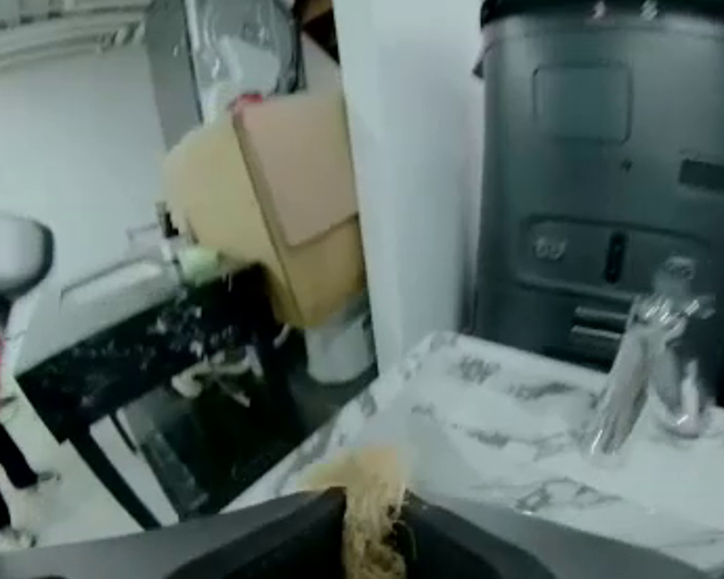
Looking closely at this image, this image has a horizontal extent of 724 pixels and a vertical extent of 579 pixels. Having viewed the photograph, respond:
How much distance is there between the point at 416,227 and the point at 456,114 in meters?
0.350

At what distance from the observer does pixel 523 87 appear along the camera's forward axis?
48.0 centimetres

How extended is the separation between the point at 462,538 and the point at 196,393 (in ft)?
4.079

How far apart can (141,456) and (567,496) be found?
3.748 feet

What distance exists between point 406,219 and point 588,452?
569 mm

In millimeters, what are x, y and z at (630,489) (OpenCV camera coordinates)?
(229, 162, 185)

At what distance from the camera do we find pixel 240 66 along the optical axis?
117.0cm

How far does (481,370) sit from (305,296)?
1.467ft

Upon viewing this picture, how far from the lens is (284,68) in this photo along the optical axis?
4.328ft

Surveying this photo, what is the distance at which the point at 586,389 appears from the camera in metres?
0.262

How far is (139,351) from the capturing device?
1.615ft

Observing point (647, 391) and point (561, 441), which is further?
point (561, 441)

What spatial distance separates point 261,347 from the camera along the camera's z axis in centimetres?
71.4

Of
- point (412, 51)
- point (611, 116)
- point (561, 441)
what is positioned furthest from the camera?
point (412, 51)

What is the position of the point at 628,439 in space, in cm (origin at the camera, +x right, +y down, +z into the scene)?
(22.7, 12.0, 20.1)

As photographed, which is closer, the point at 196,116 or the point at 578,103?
the point at 578,103

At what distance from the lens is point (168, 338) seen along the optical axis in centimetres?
53.2

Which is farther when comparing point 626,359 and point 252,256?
point 252,256

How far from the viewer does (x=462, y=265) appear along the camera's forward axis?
37.67 inches

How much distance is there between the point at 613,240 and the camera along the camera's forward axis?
456mm

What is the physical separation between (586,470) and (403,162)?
2.056 feet

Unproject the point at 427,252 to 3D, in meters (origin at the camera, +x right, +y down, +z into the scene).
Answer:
(0.162, -0.093, 0.787)

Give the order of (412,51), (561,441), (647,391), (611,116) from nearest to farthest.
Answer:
(647,391) < (561,441) < (611,116) < (412,51)
